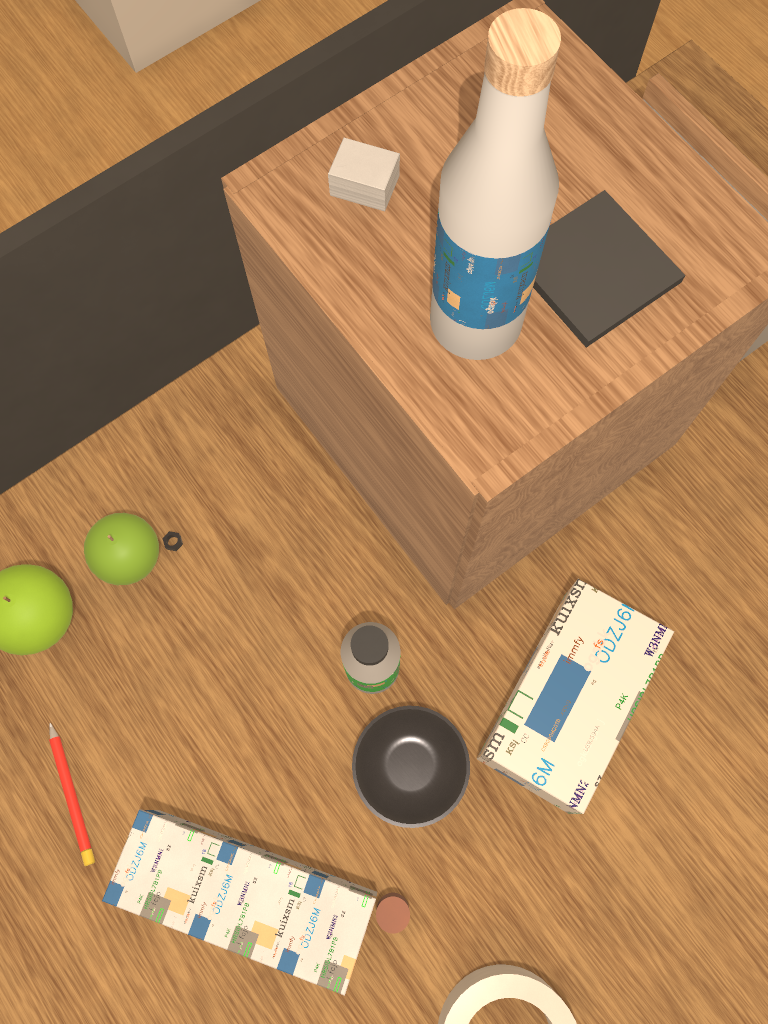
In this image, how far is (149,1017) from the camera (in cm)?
76.7

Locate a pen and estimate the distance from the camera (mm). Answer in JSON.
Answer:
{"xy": [71, 798], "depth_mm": 811}

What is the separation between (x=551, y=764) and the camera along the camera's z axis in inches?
29.98

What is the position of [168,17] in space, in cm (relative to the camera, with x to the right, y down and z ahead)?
(-41.6, -95.6, 181.3)

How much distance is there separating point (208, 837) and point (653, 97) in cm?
76.9

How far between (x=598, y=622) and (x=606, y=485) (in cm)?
12.7

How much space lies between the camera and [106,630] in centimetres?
86.5

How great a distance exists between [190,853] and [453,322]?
18.28 inches

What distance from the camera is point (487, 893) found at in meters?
0.793

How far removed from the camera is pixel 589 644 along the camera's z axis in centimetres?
79.1

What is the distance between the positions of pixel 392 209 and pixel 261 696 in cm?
44.2

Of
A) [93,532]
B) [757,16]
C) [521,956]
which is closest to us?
[521,956]

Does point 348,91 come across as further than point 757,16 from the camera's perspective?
No

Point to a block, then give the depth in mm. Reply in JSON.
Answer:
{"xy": [364, 174], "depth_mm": 613}

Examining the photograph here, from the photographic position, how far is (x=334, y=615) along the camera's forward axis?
867 mm

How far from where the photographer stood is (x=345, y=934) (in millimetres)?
721

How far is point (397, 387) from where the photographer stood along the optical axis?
592mm

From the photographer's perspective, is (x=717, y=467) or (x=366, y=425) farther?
(x=717, y=467)

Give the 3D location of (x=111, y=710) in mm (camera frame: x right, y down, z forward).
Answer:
(-245, 178, 842)
